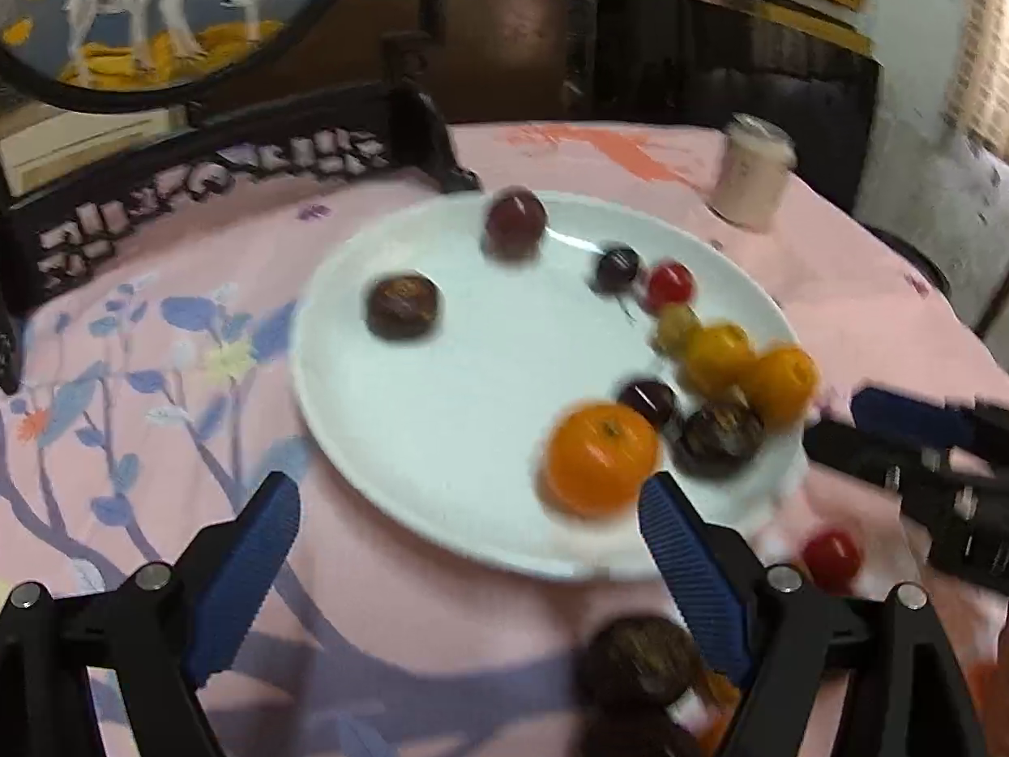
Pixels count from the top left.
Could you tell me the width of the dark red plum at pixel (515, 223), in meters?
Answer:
0.038 meters
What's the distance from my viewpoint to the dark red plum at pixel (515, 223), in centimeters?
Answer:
29.1 centimeters or so.
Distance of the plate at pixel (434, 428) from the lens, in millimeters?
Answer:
The depth is 216 millimeters.
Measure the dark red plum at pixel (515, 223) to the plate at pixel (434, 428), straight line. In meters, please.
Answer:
Best guess: 0.139 meters.
